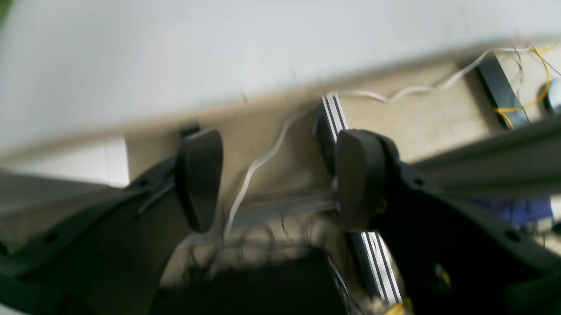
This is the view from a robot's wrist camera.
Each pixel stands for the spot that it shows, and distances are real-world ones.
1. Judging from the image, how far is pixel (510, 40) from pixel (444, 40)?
around 0.044 m
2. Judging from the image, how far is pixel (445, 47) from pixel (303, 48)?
around 0.093 m
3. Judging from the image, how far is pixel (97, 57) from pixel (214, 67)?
around 0.086 m
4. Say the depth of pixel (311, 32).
around 0.162 m
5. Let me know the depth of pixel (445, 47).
around 0.155 m
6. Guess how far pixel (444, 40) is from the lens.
around 0.155 m
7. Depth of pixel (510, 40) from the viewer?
around 0.153 m
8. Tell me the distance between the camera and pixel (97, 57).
around 0.167 m
